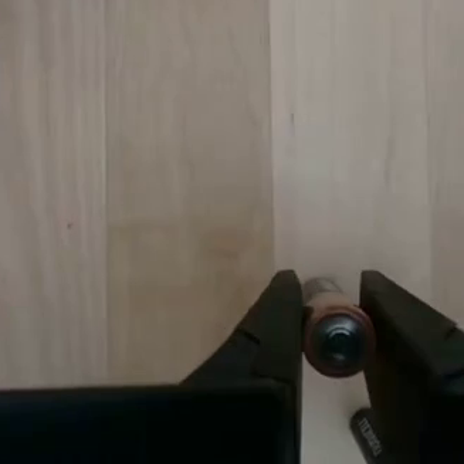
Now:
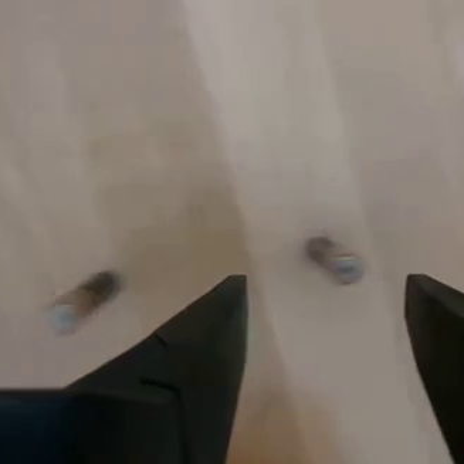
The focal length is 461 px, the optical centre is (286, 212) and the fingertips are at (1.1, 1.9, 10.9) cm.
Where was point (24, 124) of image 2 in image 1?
[45, 183]
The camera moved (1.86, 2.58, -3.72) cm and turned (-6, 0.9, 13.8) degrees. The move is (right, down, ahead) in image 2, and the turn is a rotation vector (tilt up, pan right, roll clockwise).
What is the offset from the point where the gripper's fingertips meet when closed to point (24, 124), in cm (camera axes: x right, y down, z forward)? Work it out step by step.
Match in image 1: (45, 183)
Lens distortion: small
With the camera's turn undone = (45, 183) rotated by (6, -0.9, -13.8) degrees = (29, 194)
Parallax in y = 194 - 124 = 70 px
Pixels from centre = 194 - 212 = -18 px
Depth = (focal length * move down - pixels from centre * move ahead) / parallax = (461 * 2.58 - (-18) * (-3.72)) / 70 = (1189.38 - 66.96) / 70 = 1122.42 / 70 = 16.0 cm
Right of the camera = (x - centre x) * depth / focal length = (24 - 286) * 16.0 / 461 = -9.1 cm
Down from the camera = (y - centre y) * depth / focal length = (124 - 212) * 16.0 / 461 = -3.1 cm
Offset = (right, down, depth) - fingertips = (-9.1, -3.1, 16.0) - (1.1, 1.9, 10.9) = (-10.2, -5.0, 5.1) cm
Would the fingertips close on that exact spot? no
